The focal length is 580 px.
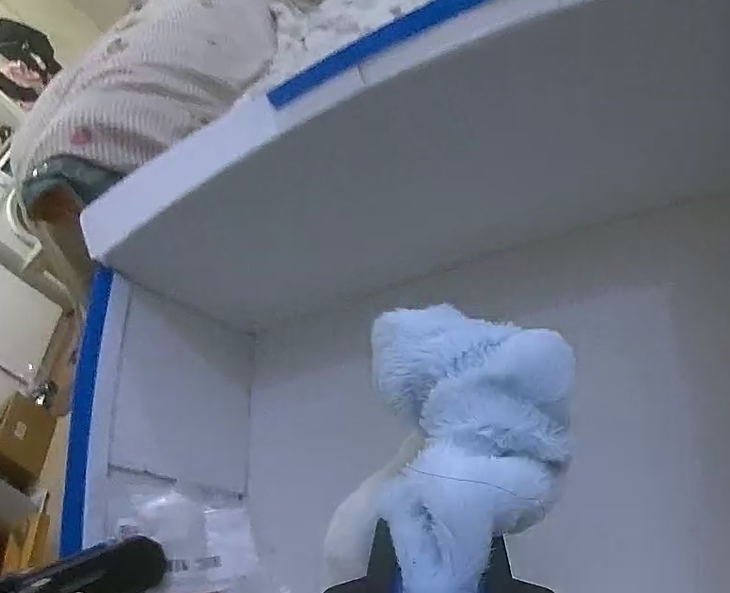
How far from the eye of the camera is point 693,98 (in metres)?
0.185

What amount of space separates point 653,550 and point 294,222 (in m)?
0.214

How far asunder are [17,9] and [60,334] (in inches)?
81.81

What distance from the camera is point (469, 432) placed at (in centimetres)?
11.5

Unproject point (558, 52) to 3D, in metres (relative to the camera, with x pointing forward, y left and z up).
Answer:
(0.180, -0.063, 0.086)

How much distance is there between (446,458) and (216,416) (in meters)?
0.253

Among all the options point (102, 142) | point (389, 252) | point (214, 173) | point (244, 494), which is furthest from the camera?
point (102, 142)

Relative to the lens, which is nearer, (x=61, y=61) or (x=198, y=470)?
(x=198, y=470)

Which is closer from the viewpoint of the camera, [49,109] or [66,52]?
[49,109]

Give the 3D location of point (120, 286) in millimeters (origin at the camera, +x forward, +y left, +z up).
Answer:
(309, 138, 9)

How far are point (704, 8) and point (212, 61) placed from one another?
724 mm

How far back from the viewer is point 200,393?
1.102 ft

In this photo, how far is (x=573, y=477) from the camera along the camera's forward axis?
221 millimetres

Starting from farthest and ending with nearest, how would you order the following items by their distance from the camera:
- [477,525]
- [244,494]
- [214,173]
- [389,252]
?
[244,494]
[389,252]
[214,173]
[477,525]

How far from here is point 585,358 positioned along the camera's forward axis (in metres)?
0.240

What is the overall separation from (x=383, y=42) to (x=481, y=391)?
1.253ft

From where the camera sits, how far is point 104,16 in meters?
1.619

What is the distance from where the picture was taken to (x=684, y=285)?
0.223 meters

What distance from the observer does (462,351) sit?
125 mm

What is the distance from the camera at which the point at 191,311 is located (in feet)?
1.145

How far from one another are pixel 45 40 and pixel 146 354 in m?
3.593

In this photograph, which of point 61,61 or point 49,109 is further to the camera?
point 61,61

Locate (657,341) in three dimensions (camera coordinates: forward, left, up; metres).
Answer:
(0.222, -0.122, -0.016)
